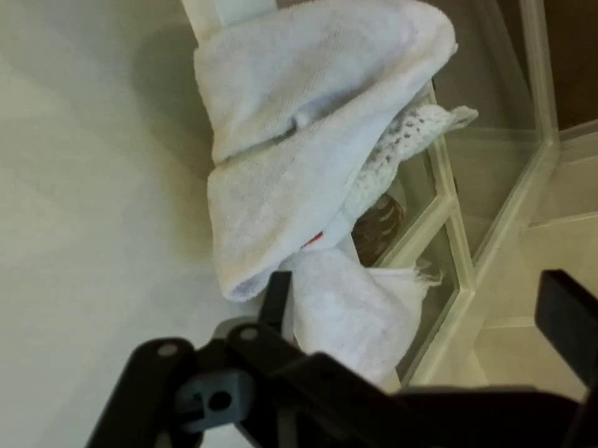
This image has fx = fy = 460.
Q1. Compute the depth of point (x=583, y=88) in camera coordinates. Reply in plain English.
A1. Along the camera's viewing axis, point (x=583, y=88) is 38.7 inches out.

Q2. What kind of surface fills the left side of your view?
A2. A plain, pale, smooth surface

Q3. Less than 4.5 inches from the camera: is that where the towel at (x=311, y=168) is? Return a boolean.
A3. false

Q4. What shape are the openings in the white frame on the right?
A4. They are four-sided panels with straight edges.

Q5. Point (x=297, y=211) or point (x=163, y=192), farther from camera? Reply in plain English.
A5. Out of point (x=297, y=211) and point (x=163, y=192), the one further from the camera is point (x=163, y=192).

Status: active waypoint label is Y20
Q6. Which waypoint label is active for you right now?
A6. Y20

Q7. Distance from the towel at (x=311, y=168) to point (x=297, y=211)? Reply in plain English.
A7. Straight-line distance, point (x=297, y=211) to the towel at (x=311, y=168): 1.1 inches.

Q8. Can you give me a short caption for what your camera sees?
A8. White cloths hang over a pale frame with see-through panels, with a black gripper in the foreground.

